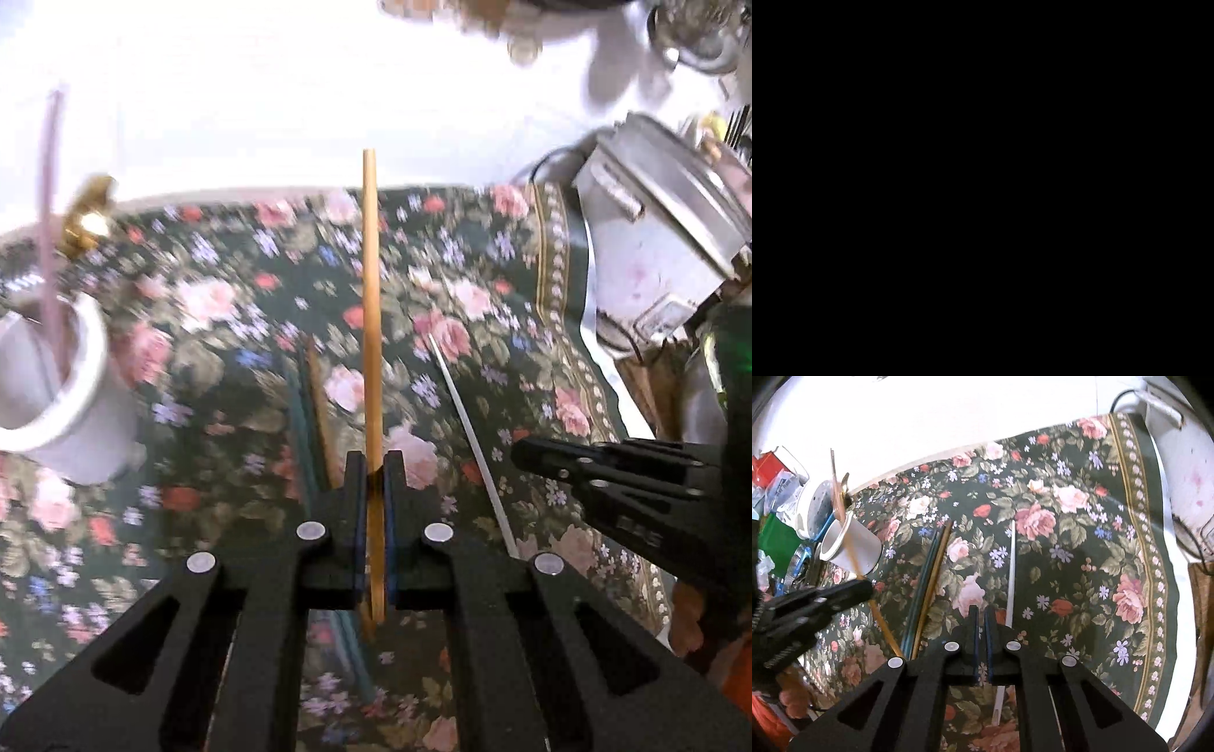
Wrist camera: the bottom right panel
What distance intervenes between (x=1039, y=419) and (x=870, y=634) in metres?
0.463

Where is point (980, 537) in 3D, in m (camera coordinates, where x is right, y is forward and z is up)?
(0.004, 0.234, 0.039)

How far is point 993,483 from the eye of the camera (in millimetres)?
274

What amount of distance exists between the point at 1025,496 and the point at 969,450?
0.164 meters

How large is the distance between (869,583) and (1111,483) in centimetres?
31.9

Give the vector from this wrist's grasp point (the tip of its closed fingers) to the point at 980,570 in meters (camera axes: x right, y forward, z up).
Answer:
(0.002, 0.084, 0.033)

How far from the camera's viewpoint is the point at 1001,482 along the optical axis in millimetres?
270

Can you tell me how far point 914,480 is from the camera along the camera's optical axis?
0.353 m

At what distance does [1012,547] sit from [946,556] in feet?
0.294

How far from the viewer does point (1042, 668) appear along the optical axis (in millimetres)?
63

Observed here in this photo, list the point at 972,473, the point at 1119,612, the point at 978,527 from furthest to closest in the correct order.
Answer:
the point at 972,473
the point at 978,527
the point at 1119,612

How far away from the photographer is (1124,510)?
18.6 cm

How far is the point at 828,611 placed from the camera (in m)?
0.092

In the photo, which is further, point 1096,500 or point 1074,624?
point 1096,500

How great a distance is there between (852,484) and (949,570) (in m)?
0.468

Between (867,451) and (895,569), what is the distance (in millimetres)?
321

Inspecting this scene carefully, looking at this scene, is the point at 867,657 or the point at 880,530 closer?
the point at 867,657

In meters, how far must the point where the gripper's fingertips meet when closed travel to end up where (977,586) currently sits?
0.079

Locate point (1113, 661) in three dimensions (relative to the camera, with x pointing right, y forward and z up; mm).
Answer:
(144, 128, -100)

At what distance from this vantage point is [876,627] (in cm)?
23.3

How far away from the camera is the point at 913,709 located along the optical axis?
0.137ft

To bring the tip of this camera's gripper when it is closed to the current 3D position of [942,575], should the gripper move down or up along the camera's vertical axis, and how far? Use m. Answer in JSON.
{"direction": "up", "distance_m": 0.026}

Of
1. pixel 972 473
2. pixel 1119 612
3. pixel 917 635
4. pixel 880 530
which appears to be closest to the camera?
pixel 1119 612

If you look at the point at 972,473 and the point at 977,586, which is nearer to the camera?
the point at 977,586

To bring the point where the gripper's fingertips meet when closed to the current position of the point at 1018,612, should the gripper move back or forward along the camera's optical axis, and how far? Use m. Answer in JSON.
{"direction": "forward", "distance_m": 0.047}

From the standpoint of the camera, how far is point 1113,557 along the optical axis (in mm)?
168

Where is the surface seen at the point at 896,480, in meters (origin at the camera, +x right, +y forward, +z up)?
(-0.202, 0.373, 0.216)
